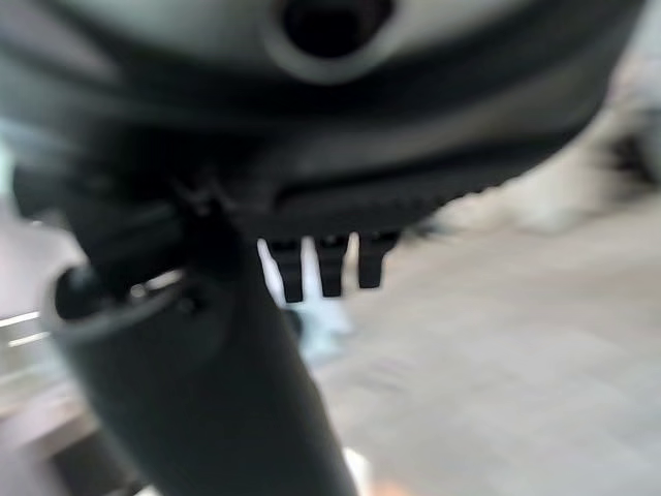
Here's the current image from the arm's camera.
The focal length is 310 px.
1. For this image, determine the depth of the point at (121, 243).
About 0.065 m.
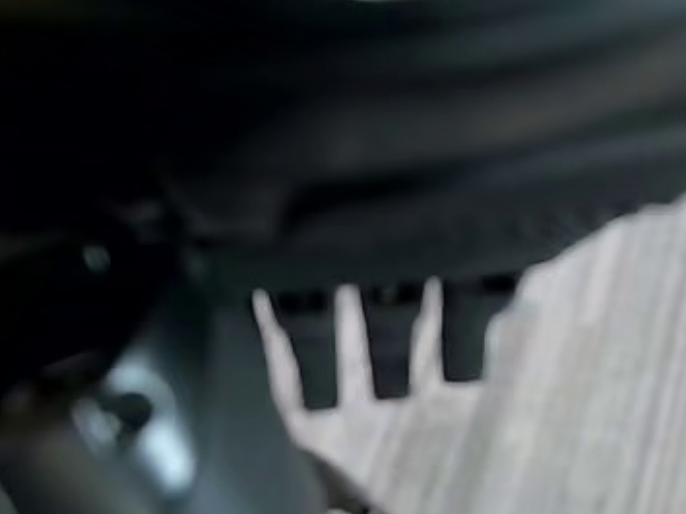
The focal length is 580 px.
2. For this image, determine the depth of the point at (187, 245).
About 0.067 m.
